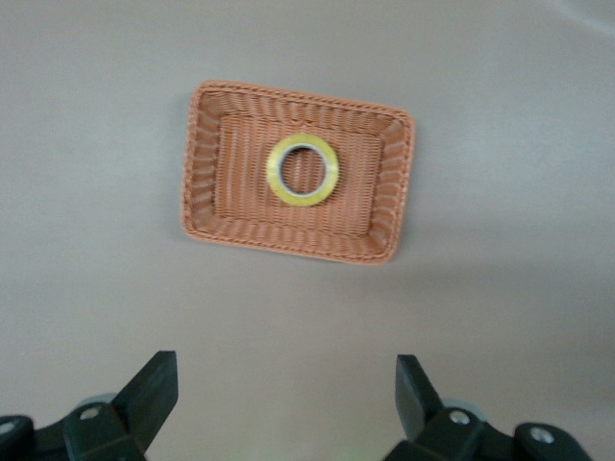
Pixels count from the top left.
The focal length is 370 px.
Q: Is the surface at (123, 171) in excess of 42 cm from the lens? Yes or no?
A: Yes
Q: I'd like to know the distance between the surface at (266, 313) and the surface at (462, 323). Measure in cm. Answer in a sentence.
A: From the surface at (266, 313) to the surface at (462, 323) it is 35.6 cm.
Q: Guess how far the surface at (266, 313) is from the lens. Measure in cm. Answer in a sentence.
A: The surface at (266, 313) has a depth from the camera of 66.9 cm.
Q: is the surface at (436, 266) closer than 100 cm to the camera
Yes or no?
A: Yes
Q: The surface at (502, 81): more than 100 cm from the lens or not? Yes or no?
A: No
